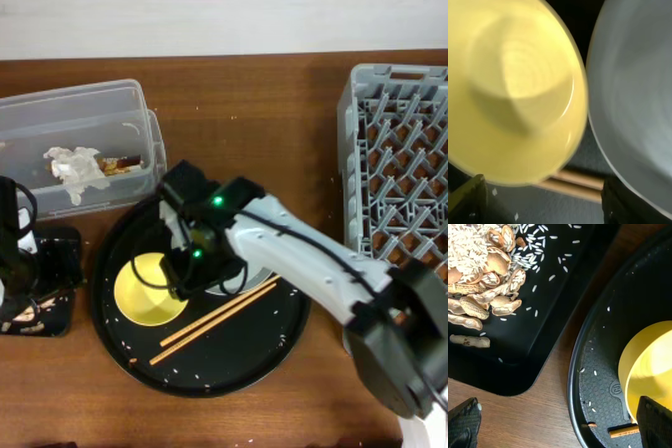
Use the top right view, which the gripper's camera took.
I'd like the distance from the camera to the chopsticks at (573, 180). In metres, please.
around 0.172 m
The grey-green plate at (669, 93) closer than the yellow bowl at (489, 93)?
yes
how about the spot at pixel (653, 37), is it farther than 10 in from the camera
no
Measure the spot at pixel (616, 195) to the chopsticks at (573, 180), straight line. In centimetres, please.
around 9.8 cm
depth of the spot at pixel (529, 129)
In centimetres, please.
around 16.0 cm
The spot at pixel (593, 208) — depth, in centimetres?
around 17.7 cm
